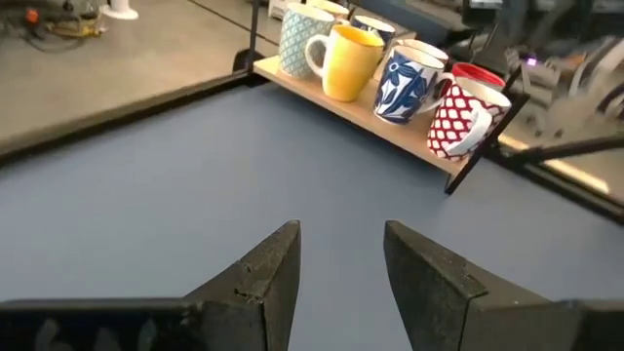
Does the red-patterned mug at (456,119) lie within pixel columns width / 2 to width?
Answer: yes
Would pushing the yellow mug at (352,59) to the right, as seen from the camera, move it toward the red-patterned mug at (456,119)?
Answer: yes
